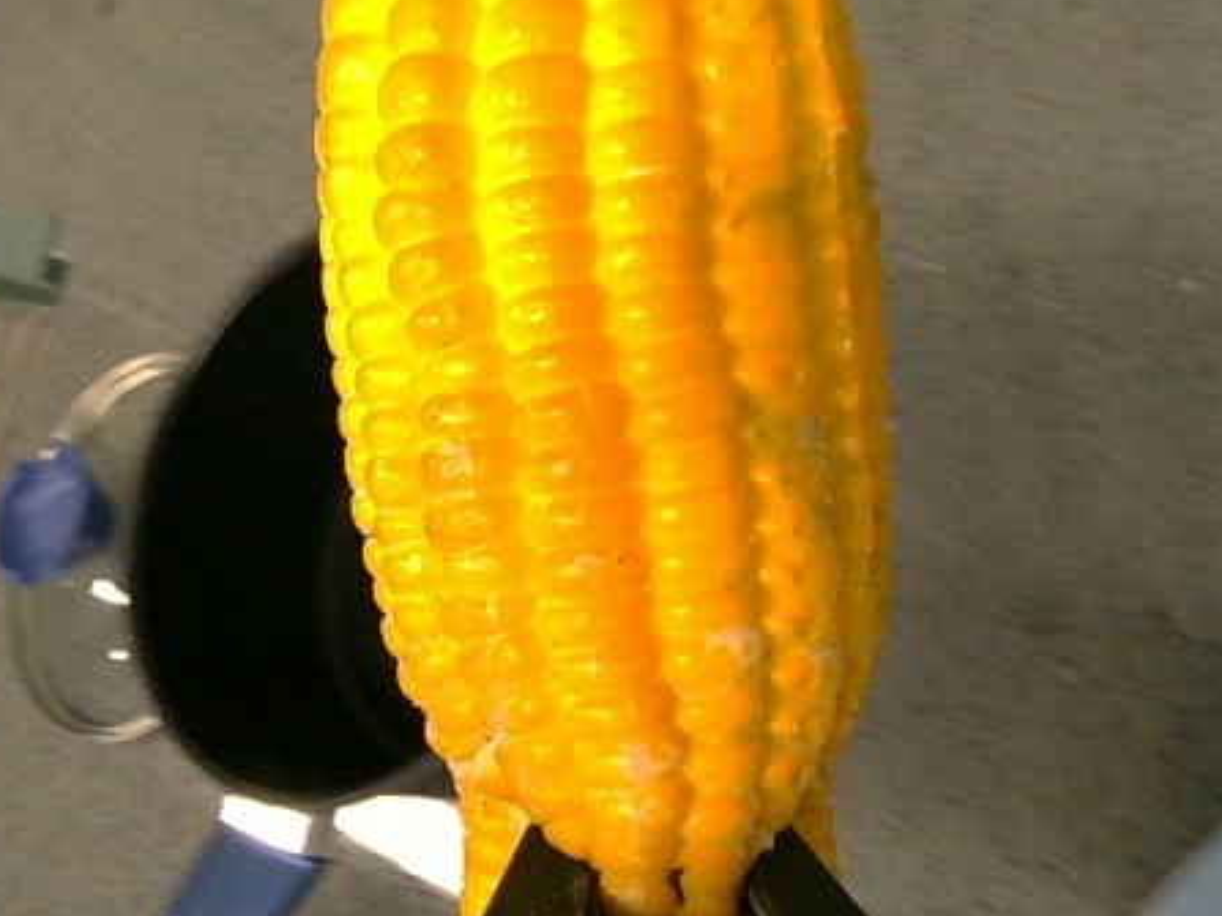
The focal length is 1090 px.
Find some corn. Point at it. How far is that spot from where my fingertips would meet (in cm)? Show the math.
Where the fingertips would meet: at (617, 804), depth ≈ 10.0 cm
Corn: at (600, 231), depth ≈ 8.0 cm
Ahead = object depth − fingertip depth = 8.0 − 10.0 = -2.0 cm
Right of the fingertips ≈ -0.3 cm
Down from the fingertips ≈ -4.7 cm
Distance = √(ahead² + right² + down²) = √((-2.0)² + (-0.3)² + (-4.7)²) = 5.1 cm
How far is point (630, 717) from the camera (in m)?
0.080
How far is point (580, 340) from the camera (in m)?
0.080
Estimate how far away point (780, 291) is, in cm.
8.2
